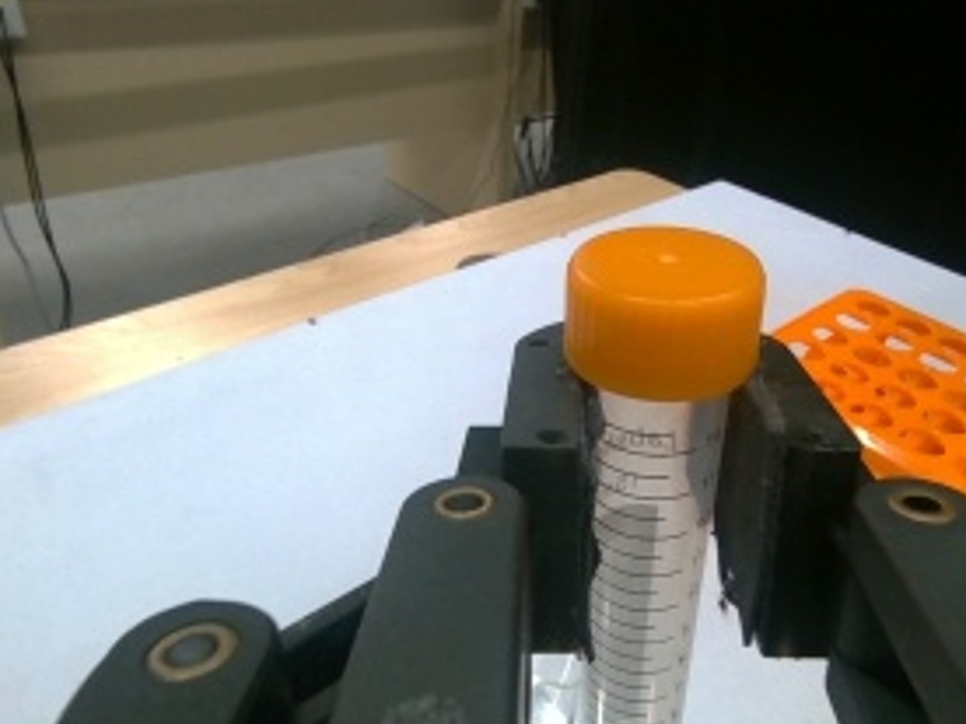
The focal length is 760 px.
Q: Would the orange cap at (663, 330) go between two walls 0.9 centimeters apart?
A: No.
Q: Distance from camera: which is greater, the orange cap at (663, 330) or the orange rack? Reply in plain English.
A: I'd go with the orange rack.
